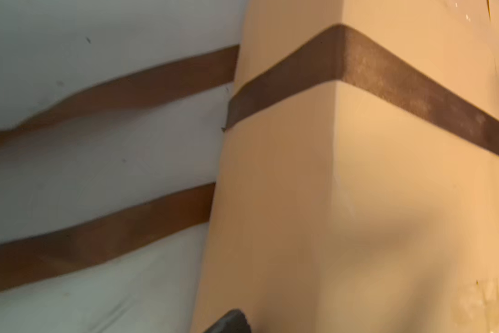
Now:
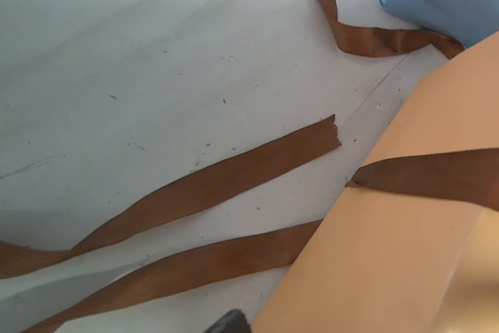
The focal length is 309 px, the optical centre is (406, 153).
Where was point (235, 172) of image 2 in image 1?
[95, 118]
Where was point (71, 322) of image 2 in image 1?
out of view
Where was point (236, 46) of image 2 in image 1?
out of view
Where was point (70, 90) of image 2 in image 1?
out of view
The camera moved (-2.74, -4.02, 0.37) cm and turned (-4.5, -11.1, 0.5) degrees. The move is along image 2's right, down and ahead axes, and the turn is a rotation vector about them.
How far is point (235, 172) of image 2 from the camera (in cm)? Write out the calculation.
Match in image 1: (95, 118)
Lens distortion: small
Corrected for the turn = (95, 118) rotated by (4.5, 11.1, -0.5) degrees = (194, 102)
Disparity in y = 102 - 172 = -70 px
Pixels from centre = 102 - 153 = -51 px
Depth = (focal length × move down - pixels from centre × move ahead) / disparity = (309 × (-4.02) - (-51) × 0.37) / (-70) = (-1242.18 - (-18.87)) / (-70) = -1223.31 / (-70) = 17.5 cm
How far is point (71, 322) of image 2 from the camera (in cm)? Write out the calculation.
Match in image 1: out of view, so can't triangulate
Estimated depth ≈ 14.0 cm
